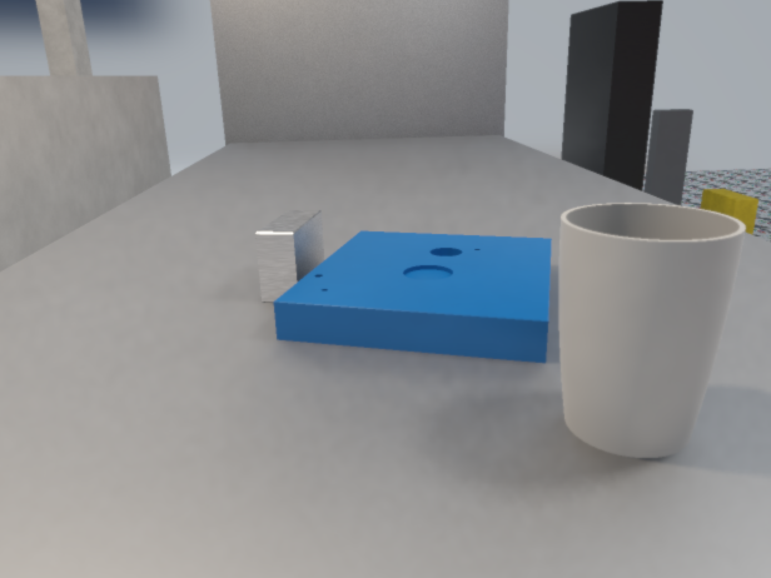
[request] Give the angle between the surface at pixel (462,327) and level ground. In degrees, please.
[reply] 90
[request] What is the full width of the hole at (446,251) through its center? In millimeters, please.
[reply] 24
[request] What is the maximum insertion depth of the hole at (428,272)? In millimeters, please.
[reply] 3
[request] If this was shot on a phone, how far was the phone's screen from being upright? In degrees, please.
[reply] 19
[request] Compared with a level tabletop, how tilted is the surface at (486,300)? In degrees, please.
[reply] 0
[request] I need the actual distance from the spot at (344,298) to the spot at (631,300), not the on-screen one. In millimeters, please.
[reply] 181
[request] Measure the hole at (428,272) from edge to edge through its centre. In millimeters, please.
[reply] 33
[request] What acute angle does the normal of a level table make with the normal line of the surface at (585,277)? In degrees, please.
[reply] 88
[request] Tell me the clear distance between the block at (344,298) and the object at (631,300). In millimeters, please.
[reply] 35
